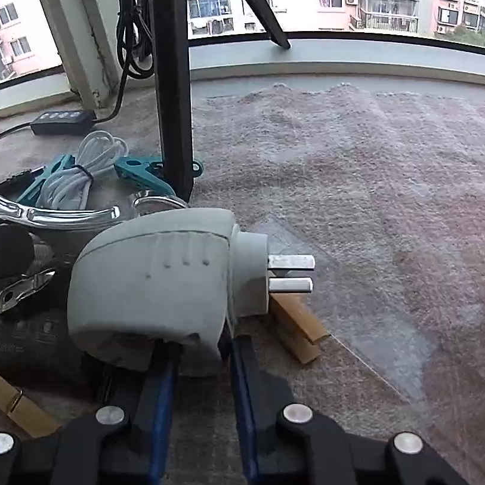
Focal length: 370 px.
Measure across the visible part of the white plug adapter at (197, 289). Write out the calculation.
Physical span ≈ 6.3 cm
Edge pixels: (71, 281), (268, 295)
Apparent span = √((268 − 71)² + (295 − 281)²) = 197 px
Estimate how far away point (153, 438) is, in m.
0.072
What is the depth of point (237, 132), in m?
0.236
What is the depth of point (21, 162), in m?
0.262
